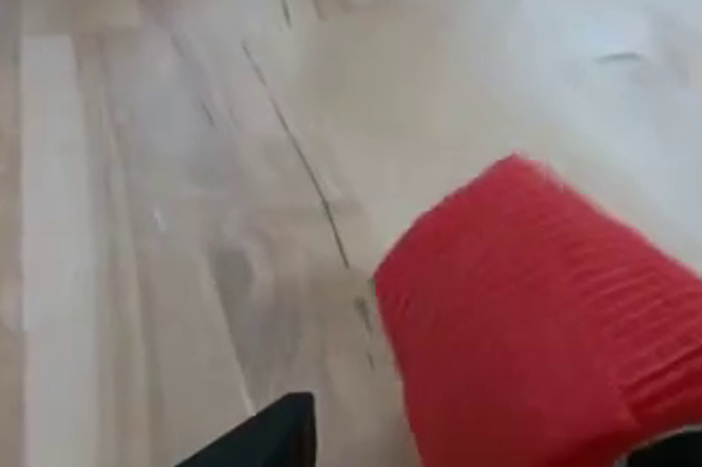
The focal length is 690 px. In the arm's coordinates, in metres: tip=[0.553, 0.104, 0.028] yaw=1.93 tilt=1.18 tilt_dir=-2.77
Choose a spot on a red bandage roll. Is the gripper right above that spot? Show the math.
Red bandage roll: at (568, 401)
Spot straight below the gripper: (479, 426)
Offset right in the picture ≈ 0.010 m
Offset up in the picture ≈ -0.010 m (measured parallel to the ground, though from here the point appears above the landing spot)
Picture right, in the arm's axes = (cos(yaw), sin(yaw)) = (cos(1.93), sin(1.93)) = (-0.352, 0.936)
Picture up, in the arm's axes = (-sin(yaw), cos(yaw)) = (-0.936, -0.352)
Move = offset right × picture right + offset up × picture up = 0.010 × (-0.352, 0.936) + (-0.010) × (-0.936, -0.352) = (0.006, 0.013) m
New position = tip + move = (0.553, 0.104) + (0.006, 0.013) = (0.559, 0.117) m
Distance to move = √(0.006² + 0.013²) = 0.014 m
Lined up (within 0.02 m)? 0.014 < 0.02, so yes
